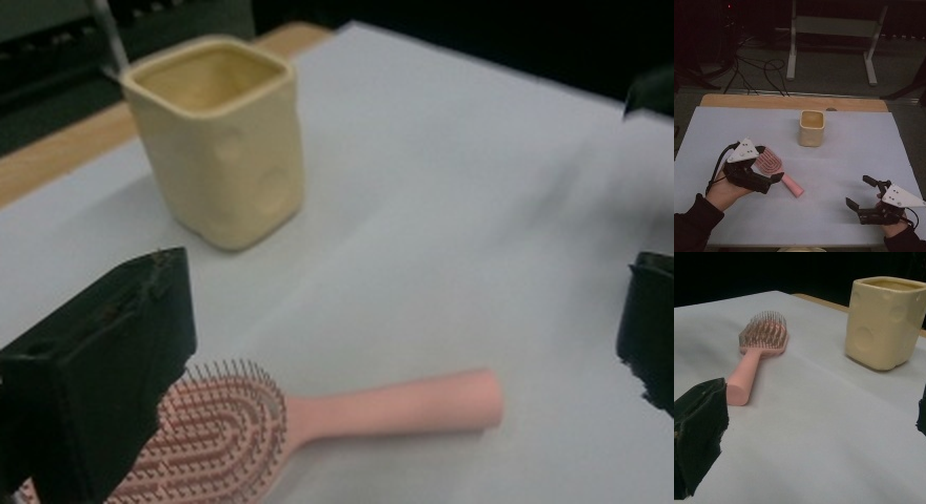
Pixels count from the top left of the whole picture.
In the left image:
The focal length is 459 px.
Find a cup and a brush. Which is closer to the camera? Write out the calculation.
Cup: at (217, 144), depth ≈ 25.0 cm
Brush: at (381, 408), depth ≈ 22.4 cm
Compare the depths: 22.4 < 25.0
Answer: brush
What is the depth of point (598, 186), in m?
0.387
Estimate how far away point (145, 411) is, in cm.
7.5
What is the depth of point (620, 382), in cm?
26.4
